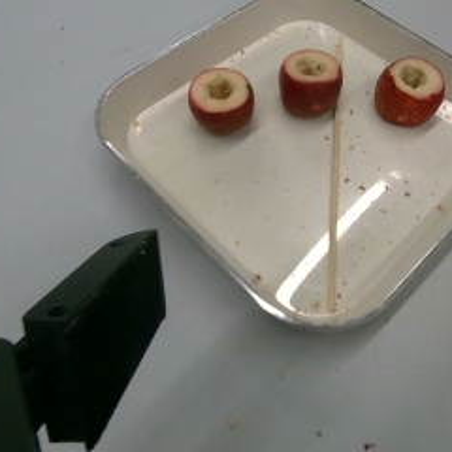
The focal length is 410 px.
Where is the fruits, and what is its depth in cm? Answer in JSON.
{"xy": [309, 81], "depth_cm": 17.8}
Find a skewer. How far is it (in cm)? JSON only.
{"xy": [334, 179], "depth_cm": 17.9}
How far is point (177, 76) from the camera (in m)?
0.200
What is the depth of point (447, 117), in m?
0.200
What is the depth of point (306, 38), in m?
0.224
